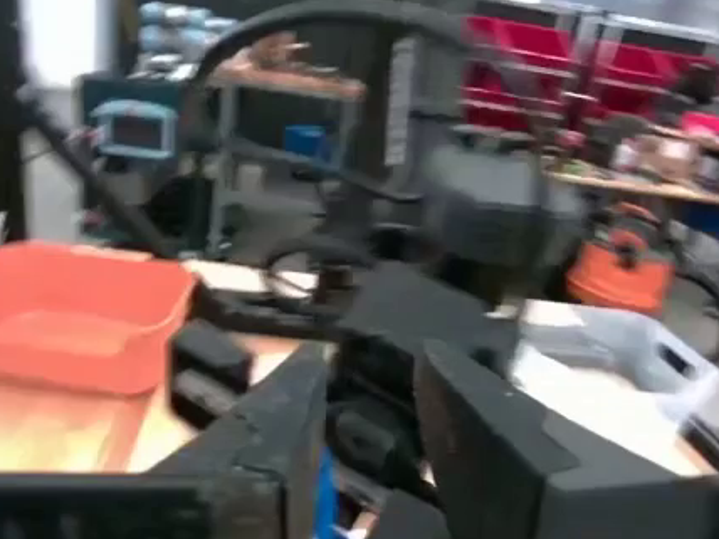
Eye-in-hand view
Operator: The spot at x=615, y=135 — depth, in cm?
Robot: The spot at x=615, y=135 sits about 344 centimetres away.
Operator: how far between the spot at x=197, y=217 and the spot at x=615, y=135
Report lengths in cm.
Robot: Roughly 255 centimetres.
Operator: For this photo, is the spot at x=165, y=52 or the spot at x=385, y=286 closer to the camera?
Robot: The spot at x=385, y=286, I think.
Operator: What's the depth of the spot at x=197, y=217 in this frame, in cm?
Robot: The camera is 276 centimetres from the spot at x=197, y=217.
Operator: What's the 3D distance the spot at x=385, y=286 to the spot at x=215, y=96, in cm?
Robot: The distance is about 251 centimetres.
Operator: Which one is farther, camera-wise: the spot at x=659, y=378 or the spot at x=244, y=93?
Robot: It would be the spot at x=244, y=93.
